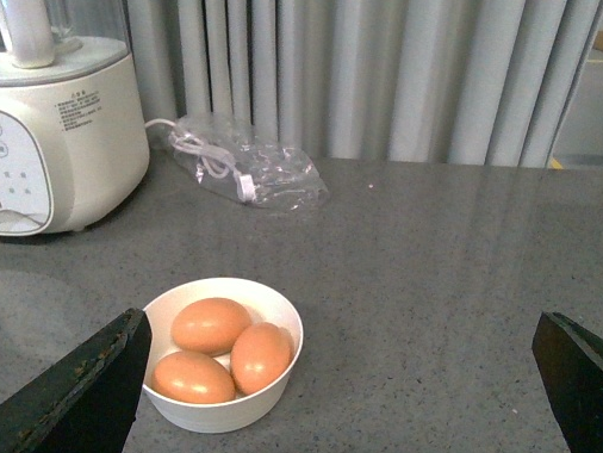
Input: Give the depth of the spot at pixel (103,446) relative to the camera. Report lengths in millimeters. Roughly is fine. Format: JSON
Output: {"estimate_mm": 83}
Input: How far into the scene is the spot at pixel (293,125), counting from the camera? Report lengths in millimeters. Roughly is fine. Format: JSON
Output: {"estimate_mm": 712}
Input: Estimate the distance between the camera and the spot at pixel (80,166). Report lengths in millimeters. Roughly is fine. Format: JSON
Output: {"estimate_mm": 457}
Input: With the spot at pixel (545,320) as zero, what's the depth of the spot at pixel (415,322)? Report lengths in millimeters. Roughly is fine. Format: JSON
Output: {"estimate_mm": 306}
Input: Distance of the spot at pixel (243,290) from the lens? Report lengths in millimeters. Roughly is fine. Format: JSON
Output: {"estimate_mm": 372}
